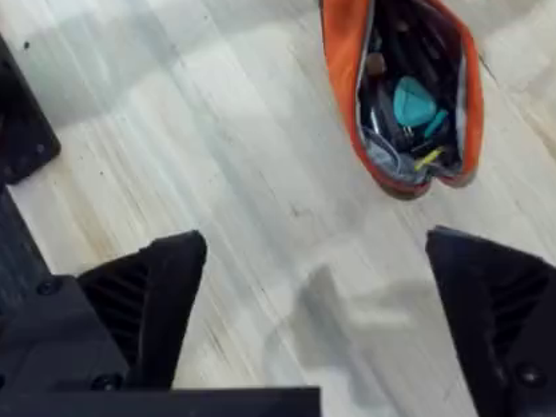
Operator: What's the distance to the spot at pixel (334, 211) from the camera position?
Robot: About 43.7cm.
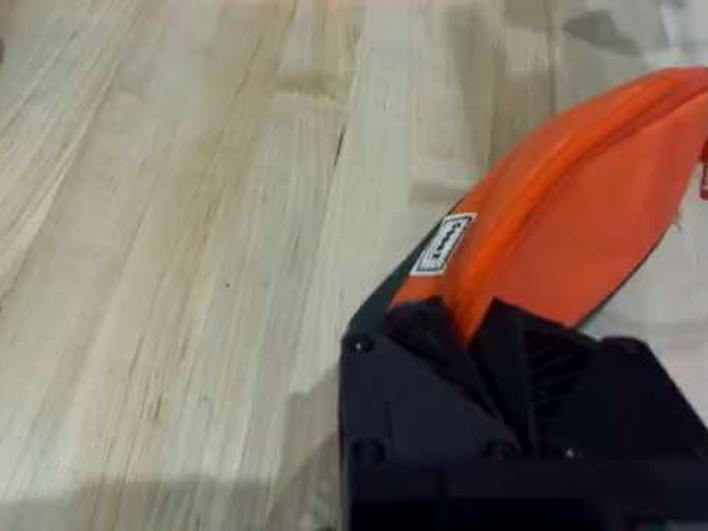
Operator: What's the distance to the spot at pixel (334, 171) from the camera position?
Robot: About 30.6cm.
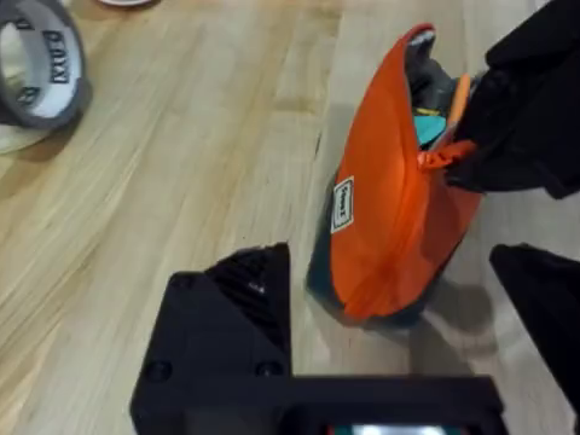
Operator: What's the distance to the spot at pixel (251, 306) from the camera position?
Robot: About 12.6cm.
